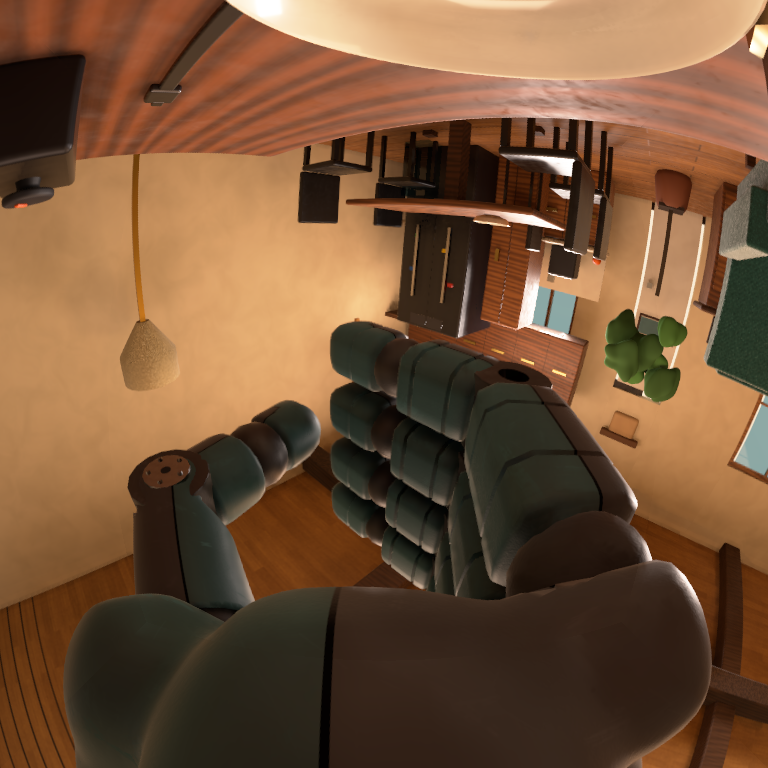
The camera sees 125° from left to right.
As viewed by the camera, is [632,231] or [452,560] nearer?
[452,560]

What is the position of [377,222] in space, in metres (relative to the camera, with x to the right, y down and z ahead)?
(-0.065, -1.607, 3.254)

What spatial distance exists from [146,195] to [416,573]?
3353mm

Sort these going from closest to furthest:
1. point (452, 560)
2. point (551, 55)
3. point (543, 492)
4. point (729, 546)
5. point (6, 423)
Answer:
point (543, 492), point (452, 560), point (551, 55), point (6, 423), point (729, 546)

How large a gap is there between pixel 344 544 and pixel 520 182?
4356 millimetres

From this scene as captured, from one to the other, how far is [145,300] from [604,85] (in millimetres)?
3358

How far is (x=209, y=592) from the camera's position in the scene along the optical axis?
0.221 ft

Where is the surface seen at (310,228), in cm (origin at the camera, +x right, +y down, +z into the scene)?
(-82.2, -173.8, 361.9)

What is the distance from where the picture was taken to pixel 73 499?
2421mm

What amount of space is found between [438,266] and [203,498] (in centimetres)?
372.1

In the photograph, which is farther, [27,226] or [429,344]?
[27,226]

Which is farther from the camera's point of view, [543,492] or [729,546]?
[729,546]

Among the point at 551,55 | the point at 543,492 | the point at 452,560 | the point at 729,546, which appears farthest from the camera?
the point at 729,546

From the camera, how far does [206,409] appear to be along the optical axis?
3429 mm

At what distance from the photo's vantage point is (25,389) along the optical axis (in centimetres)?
187.5

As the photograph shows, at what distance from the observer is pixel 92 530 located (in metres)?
2.633

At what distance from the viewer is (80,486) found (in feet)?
8.101

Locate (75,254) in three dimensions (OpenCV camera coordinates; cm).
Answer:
(-249.2, -104.6, 193.3)

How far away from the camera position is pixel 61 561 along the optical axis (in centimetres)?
234.1

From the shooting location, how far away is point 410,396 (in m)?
0.116

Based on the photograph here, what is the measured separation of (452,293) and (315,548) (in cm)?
320.1

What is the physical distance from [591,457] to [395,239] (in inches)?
198.84

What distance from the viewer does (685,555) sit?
3.306 meters
